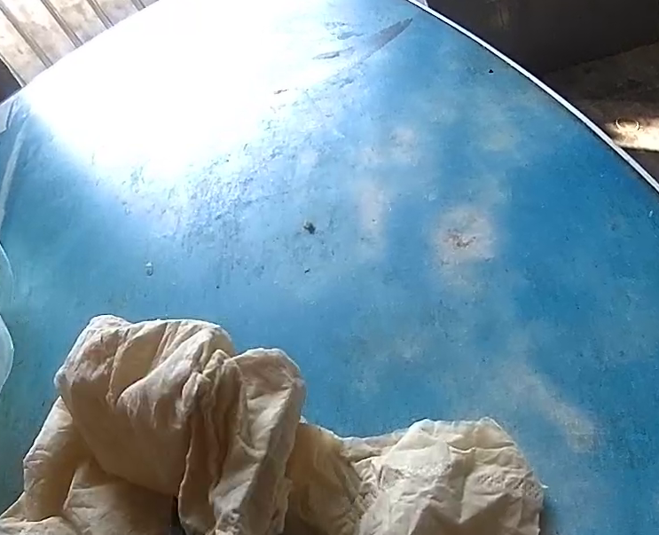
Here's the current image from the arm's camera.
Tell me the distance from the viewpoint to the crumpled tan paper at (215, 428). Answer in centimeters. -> 9.3 cm
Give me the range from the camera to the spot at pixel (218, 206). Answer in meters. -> 0.203 m
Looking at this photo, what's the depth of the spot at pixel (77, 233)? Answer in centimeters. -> 22.7 cm
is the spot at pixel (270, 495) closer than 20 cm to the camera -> yes
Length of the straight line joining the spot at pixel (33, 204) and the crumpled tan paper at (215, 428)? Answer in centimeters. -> 22.9 cm
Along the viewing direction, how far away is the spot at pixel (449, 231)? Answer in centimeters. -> 16.0 cm
